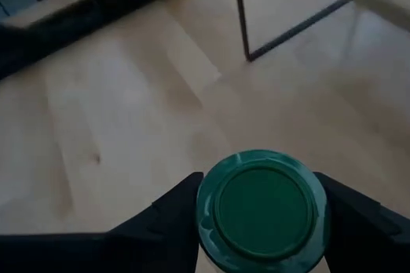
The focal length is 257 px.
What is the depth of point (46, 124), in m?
0.347
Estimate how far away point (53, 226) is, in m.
0.269
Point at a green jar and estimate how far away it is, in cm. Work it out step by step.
Location: (262, 208)
Endpoints: (196, 214), (328, 214)
Apparent size = 328 − 196 = 132 px
Actual size ≈ 4.2 cm
Distance from the camera = focal length × actual size / apparent size = 257 × 4.2 / 132 = 8.2 cm
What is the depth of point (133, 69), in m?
0.373
